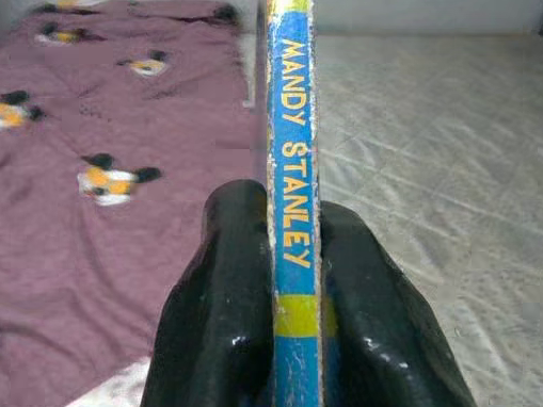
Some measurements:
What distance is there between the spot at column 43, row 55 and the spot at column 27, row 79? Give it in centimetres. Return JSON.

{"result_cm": 12.6}

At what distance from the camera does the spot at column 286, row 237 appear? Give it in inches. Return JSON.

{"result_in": 2.6}

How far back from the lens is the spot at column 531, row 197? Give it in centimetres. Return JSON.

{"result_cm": 74.9}

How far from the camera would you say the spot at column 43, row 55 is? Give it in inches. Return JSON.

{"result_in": 39.1}

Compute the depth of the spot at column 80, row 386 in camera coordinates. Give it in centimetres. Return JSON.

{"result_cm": 40.8}

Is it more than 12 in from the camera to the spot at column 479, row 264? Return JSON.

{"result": true}

